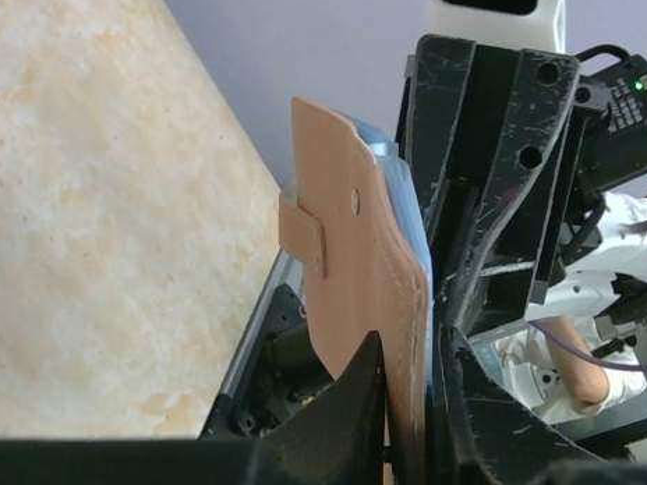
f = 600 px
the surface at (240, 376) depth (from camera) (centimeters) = 50.3
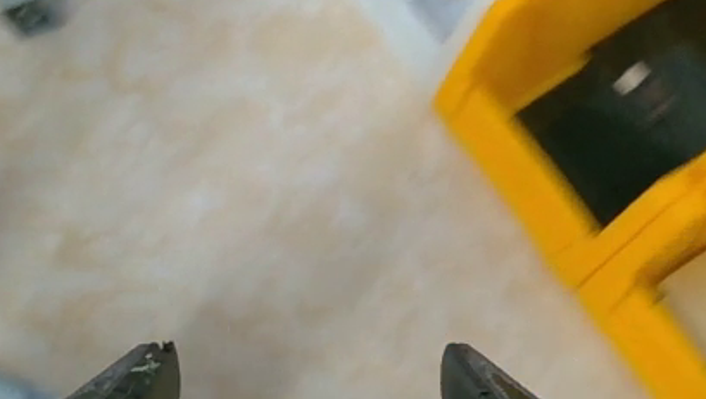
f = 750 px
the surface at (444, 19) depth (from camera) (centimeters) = 42.9
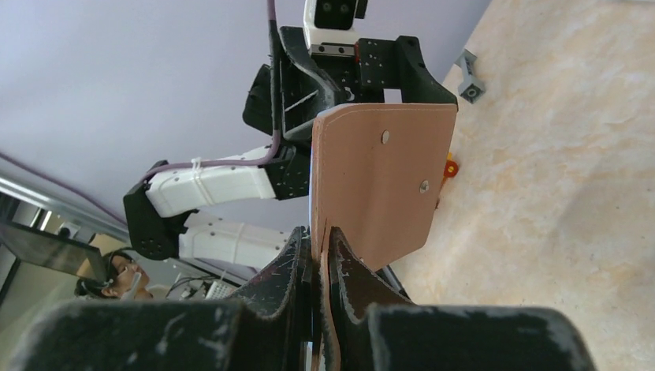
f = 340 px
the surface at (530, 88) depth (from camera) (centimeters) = 48.0
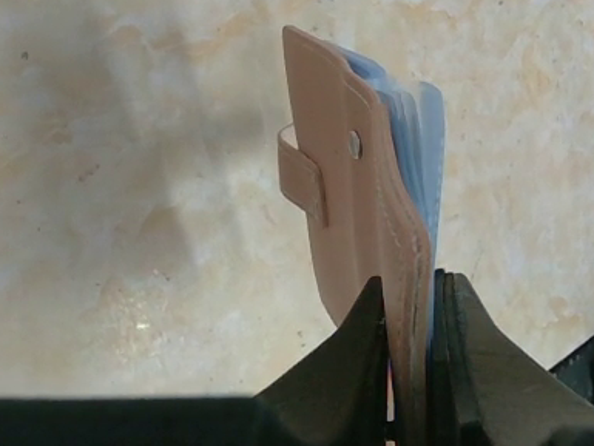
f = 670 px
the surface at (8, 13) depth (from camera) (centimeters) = 23.9
